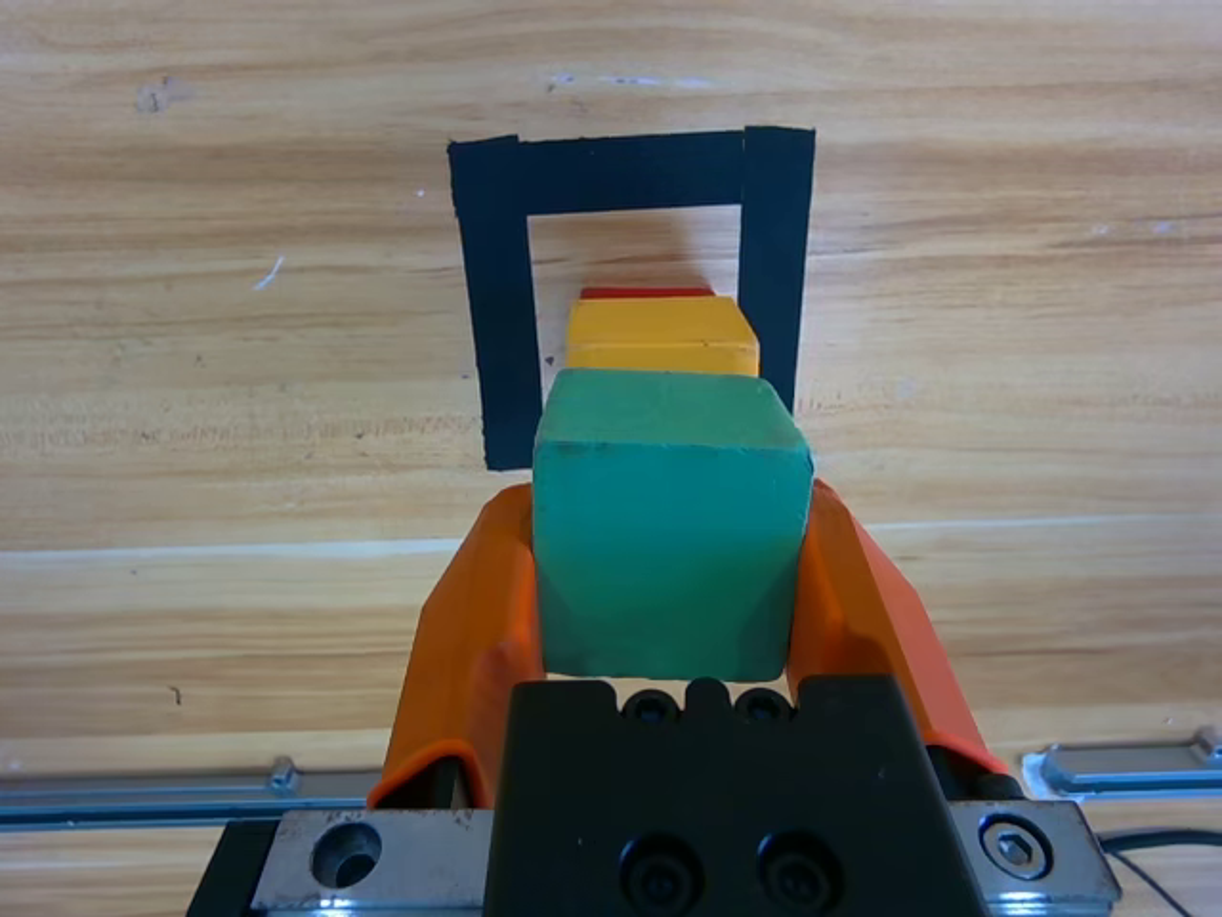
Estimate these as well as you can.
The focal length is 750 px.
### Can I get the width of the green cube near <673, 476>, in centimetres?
4.0 centimetres

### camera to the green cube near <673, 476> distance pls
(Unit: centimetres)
11.0 centimetres

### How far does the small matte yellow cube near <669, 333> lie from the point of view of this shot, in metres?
0.162 metres

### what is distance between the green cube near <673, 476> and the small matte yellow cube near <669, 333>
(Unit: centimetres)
6.0 centimetres

